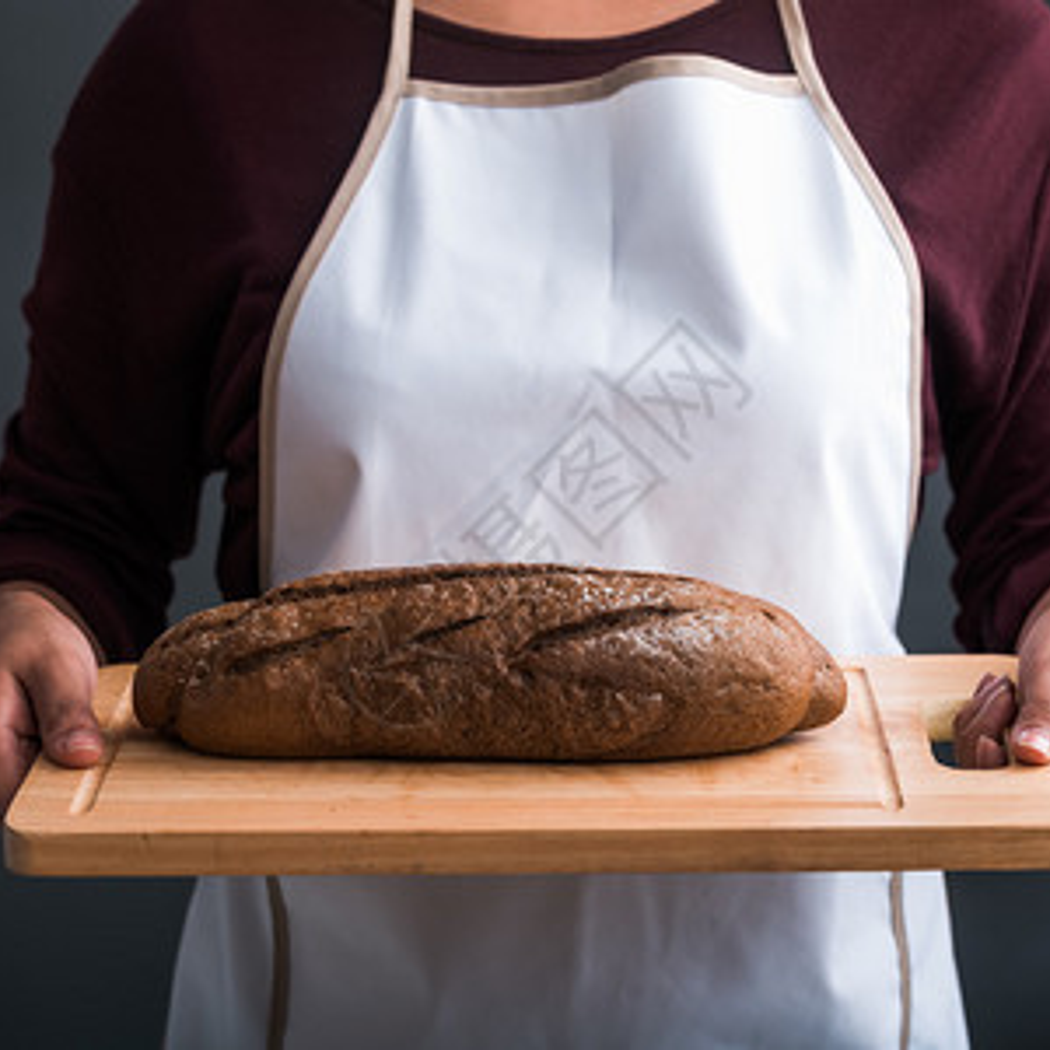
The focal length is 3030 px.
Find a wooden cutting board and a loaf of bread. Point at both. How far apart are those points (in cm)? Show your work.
Wooden cutting board: pixel (572, 813), depth ≈ 100.7 cm
Loaf of bread: pixel (484, 670), depth ≈ 106.5 cm
Difference across the image ≈ 5.4 cm
Depth difference = 106.5 - 100.7 = 5.8 cm
Total distance = √(difference across the image² + depth difference²) = √(5.4² + 5.8²) = 7.9 cm
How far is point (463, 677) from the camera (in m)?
1.064
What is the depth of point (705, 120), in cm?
119.1
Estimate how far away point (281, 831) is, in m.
0.991
